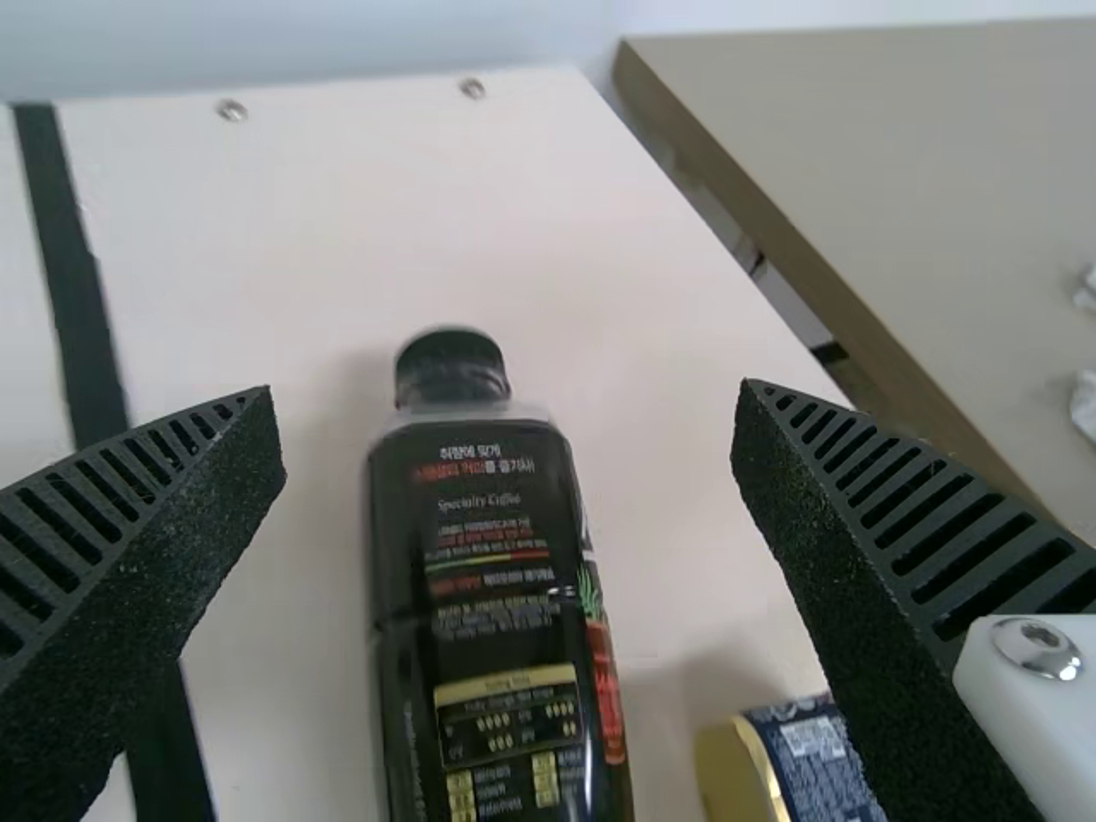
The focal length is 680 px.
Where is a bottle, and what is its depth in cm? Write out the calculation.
Position in the image: (478, 565)
Edge pixels: (369, 594), (597, 569)
Size in pixels = sqrt((597 - 369)^2 + (594 - 569)^2) = 229 px
Actual size ≈ 6.1 cm
Depth = focal length * actual size / size in pixels = 680 * 6.1 / 229 = 18.1 cm
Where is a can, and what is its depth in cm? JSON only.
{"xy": [797, 762], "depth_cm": 18.4}
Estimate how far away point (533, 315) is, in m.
0.314
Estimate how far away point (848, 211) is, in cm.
39.8
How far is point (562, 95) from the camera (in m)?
0.425
